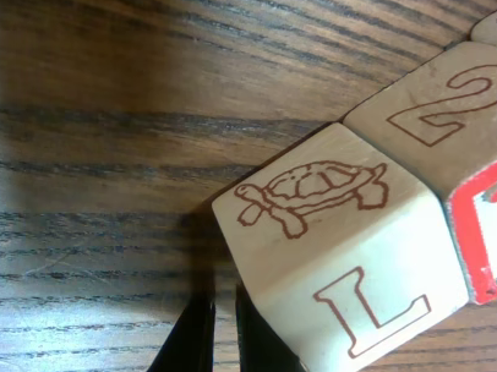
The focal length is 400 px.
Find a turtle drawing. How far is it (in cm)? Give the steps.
Position in the image: (321, 184)
Edge pixels: (239, 221), (382, 174)
Span in the image = sqrt((382 - 239)**2 + (221 - 174)**2) = 151 px
Real span ~ 2.6 cm
Depth = focal length * real span / span in the image = 400 * 2.6 / 151 = 6.9 cm
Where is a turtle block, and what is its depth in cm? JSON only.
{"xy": [332, 220], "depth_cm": 6.4}
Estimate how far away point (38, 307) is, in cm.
8.6
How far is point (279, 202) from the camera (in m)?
0.072
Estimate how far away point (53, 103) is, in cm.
6.7
